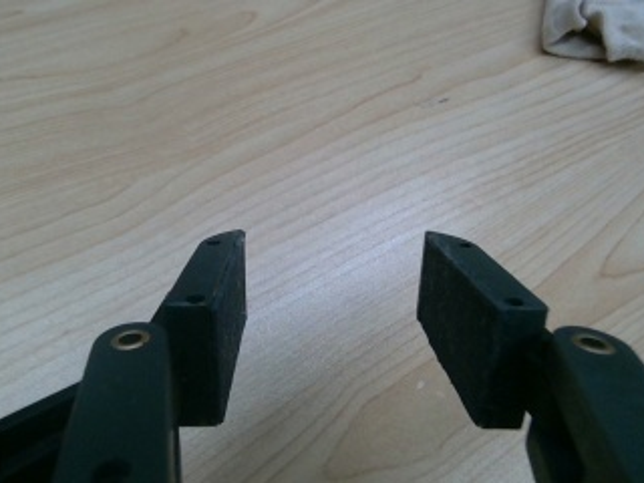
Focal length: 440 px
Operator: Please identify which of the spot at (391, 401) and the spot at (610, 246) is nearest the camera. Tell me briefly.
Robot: The spot at (391, 401), I think.
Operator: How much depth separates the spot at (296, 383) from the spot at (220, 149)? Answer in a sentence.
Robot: It's 5 centimeters farther away.
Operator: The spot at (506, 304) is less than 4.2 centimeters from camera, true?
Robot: no
